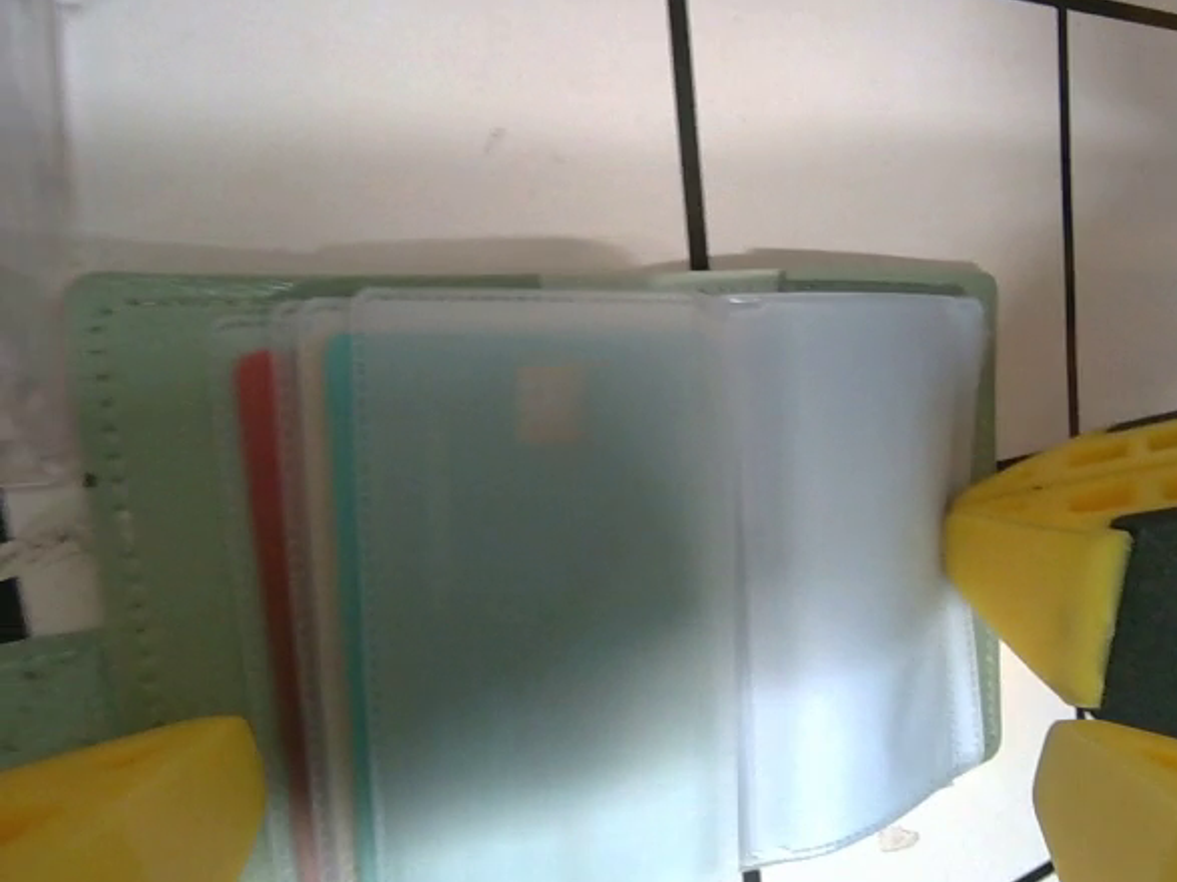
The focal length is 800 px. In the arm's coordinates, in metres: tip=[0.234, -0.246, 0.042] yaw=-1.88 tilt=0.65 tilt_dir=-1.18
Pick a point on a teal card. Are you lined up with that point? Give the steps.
Teal card: pixel (530, 666)
Going straight down, the gripper lands at: (568, 699)
Offset right in the picture ≈ -0.006 m
Offset up in the picture ≈ 0.005 m
Picture right, in the arm's axes = (cos(yaw), sin(yaw)) = (cos(-1.88), sin(-1.88)) = (-0.304, -0.953)
Picture up, in the arm's axes = (-sin(yaw), cos(yaw)) = (0.953, -0.304)
Move = offset right * picture right + offset up * picture up = -0.006 * (-0.304, -0.953) + 0.005 * (0.953, -0.304) = (0.007, 0.004) m
Goal = tip + move = (0.234, -0.246) + (0.007, 0.004) = (0.241, -0.242) m
Distance to move = sqrt(0.007^2 + 0.004^2) = 0.008 m
Lined up (within 0.02 m)? 0.008 < 0.02, so yes
